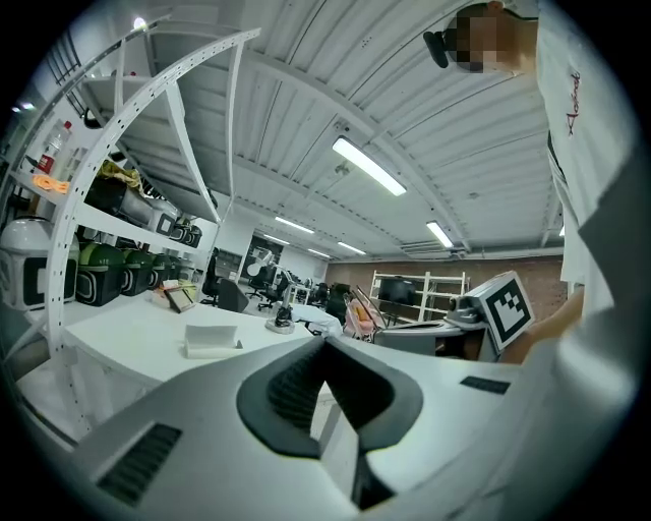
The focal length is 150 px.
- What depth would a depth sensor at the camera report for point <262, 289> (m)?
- 4.51m
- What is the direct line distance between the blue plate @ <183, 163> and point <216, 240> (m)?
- This photo doesn't show any blue plate.
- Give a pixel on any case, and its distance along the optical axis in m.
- <213, 342>, 0.37m
